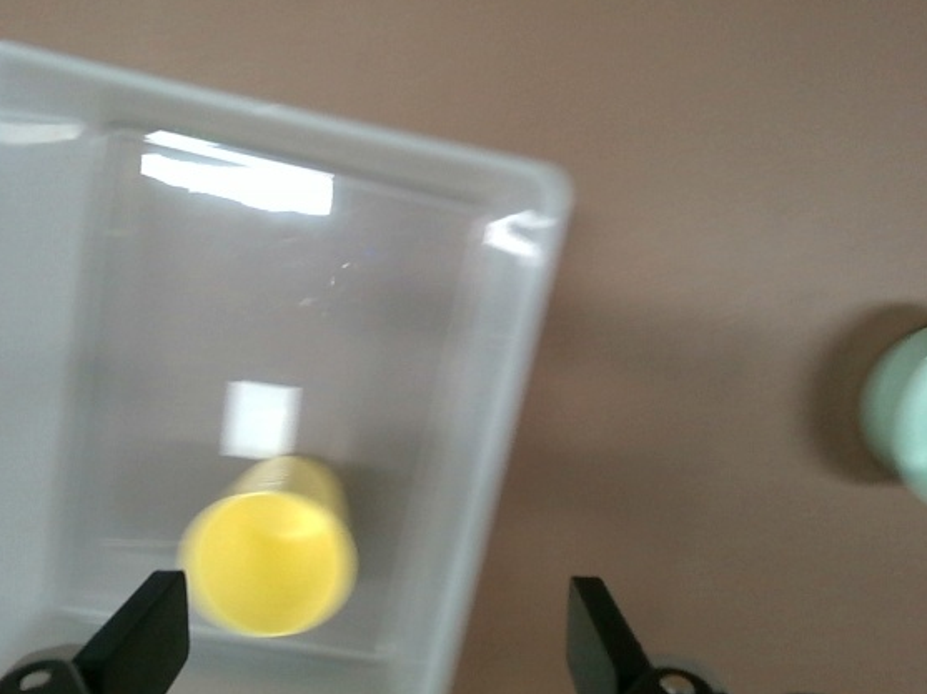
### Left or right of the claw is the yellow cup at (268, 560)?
Left.

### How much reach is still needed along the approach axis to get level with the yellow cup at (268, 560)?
0.182 m.

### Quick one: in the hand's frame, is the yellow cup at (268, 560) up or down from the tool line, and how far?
Down 0.058 m.

